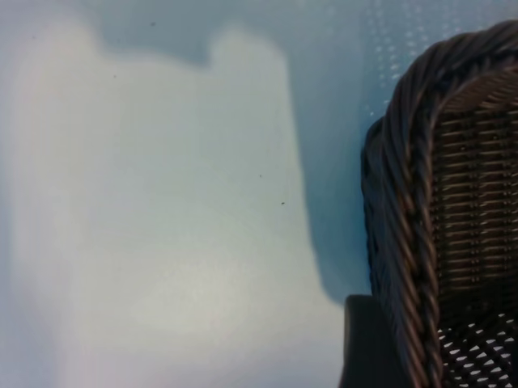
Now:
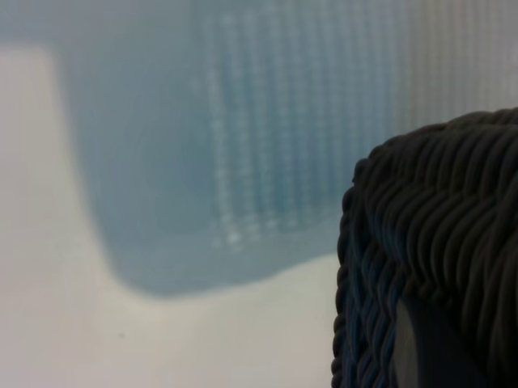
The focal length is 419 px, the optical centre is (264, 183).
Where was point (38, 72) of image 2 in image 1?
out of view
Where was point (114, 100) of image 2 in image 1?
out of view
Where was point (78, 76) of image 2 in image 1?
out of view
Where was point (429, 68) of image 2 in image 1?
out of view
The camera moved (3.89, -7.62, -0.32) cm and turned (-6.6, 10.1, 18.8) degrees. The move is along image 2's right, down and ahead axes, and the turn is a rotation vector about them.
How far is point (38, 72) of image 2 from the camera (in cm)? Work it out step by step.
In image 1: out of view, so can't triangulate
Depth: about 16.0 cm
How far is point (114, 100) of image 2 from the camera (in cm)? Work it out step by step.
In image 1: out of view, so can't triangulate
Depth: about 17.6 cm
